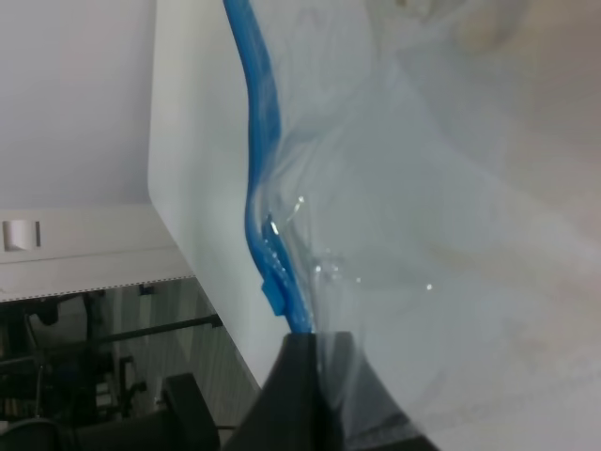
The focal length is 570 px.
From this vantage point, how far off is pixel [143, 256]? Pixel [143, 256] lies at roughly 1.338 meters from the camera.
Is pixel [137, 70] or is pixel [235, 206] the farther one from the camera? In this photo, of pixel [137, 70] and pixel [235, 206], the more distant one is pixel [137, 70].
Work out how far pixel [499, 206] is from the camera's viewpoint. The depth of pixel [499, 206] is 0.250 meters.
